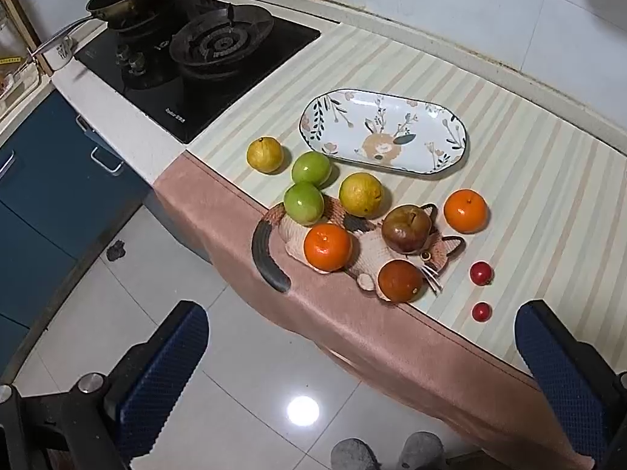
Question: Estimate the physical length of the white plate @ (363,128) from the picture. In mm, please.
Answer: Approx. 282 millimeters

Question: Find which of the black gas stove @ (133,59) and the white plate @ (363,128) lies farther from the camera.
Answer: The black gas stove

